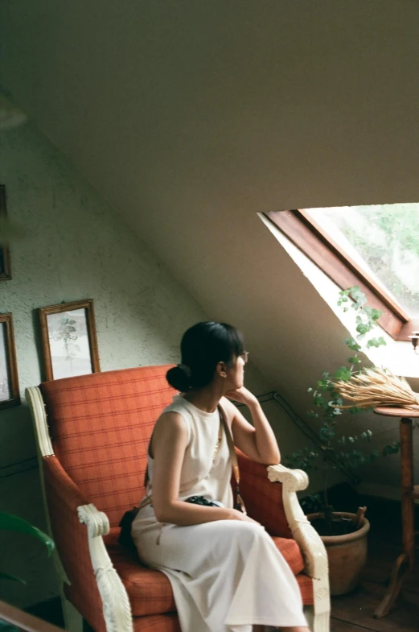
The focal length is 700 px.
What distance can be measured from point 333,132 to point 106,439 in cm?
145

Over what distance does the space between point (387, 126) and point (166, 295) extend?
1.65 meters

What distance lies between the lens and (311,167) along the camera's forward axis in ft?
7.80

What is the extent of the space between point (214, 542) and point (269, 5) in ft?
5.04

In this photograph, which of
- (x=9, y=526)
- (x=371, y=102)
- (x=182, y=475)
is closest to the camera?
(x=9, y=526)

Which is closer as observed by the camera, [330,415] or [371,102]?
[371,102]

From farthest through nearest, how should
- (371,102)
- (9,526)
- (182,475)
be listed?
(182,475)
(371,102)
(9,526)

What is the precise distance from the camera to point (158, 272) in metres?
3.40

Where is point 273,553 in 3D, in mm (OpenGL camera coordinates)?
(194, -717, -2105)

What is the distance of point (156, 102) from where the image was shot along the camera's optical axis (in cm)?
244

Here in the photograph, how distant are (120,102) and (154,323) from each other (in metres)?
1.17

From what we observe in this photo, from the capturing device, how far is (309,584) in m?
2.33

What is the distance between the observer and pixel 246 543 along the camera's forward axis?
209cm

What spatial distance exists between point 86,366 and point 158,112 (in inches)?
46.7

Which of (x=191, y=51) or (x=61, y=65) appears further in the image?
(x=61, y=65)

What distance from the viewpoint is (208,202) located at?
9.41ft

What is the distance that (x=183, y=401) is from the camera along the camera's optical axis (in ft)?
7.91

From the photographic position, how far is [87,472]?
8.75 feet

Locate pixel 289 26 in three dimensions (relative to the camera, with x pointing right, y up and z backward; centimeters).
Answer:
(21, 77, -185)

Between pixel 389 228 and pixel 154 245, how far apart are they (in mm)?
1092

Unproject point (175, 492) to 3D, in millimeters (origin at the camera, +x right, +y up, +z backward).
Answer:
(-108, -561, -2221)

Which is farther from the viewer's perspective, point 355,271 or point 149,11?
point 355,271

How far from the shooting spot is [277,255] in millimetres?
2977
